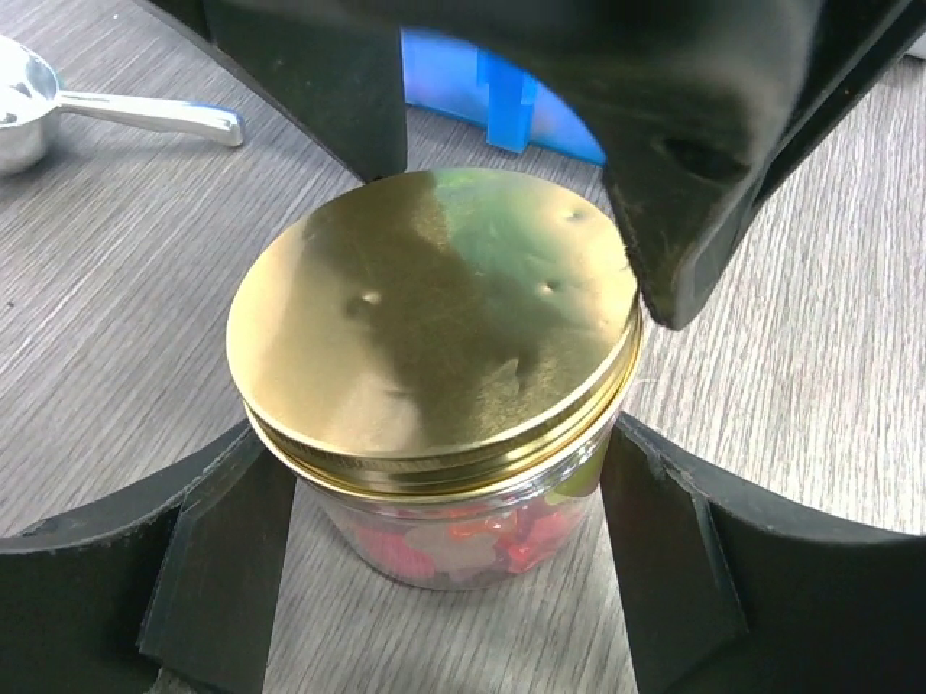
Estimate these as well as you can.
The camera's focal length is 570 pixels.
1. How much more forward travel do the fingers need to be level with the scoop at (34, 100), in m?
0.133 metres
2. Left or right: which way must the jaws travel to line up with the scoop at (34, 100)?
left
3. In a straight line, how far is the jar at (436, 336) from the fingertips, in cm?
5.1 centimetres
